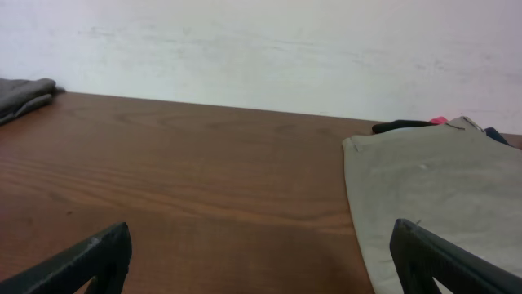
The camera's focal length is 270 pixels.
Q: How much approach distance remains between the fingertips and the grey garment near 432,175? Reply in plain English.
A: Moving straight along its axis, the tool tip reaches the level of the grey garment near 432,175 after 27.8 cm.
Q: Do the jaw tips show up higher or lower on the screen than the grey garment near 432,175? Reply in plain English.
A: The jaw tips are lower in the picture.
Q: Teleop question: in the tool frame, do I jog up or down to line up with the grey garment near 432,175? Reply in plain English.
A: To aim directly at the grey garment near 432,175, the end effector must shift, in its own frame, down.
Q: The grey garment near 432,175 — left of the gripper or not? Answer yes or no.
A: No
